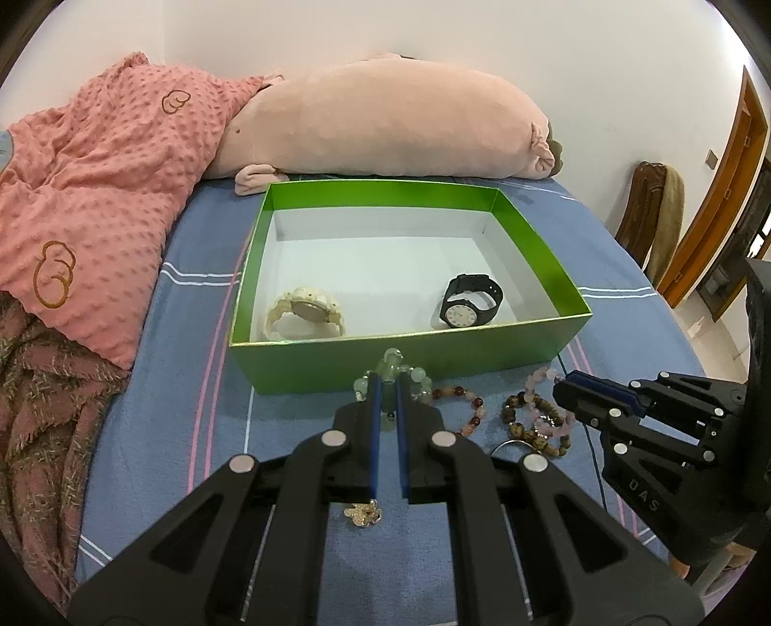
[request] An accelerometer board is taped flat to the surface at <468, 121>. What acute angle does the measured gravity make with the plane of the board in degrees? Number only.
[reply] 30
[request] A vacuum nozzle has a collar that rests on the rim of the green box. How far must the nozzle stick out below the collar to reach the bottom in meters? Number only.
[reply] 0.07
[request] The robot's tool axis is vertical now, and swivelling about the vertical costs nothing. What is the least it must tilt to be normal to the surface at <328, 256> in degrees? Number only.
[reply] 1
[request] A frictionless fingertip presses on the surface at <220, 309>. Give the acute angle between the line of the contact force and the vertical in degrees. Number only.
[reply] 0
